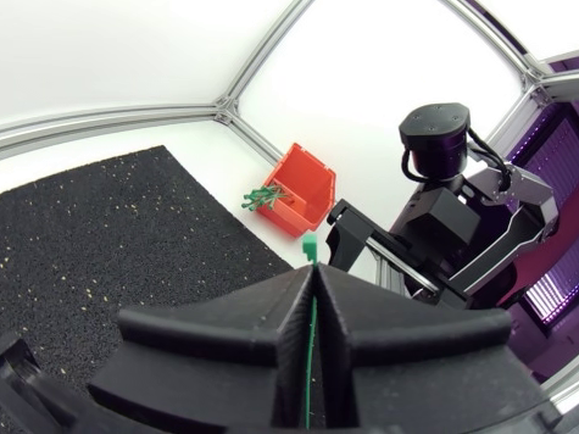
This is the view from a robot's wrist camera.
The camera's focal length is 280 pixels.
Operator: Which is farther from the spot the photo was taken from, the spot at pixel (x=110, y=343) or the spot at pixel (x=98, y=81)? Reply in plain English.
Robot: The spot at pixel (x=98, y=81) sits farther back.
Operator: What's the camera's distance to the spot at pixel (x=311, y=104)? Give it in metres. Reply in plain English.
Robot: About 0.784m from the camera.
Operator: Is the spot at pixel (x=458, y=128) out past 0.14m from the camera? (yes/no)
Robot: Yes
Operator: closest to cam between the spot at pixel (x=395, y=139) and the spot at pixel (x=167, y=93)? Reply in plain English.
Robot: The spot at pixel (x=167, y=93), by the look of it.
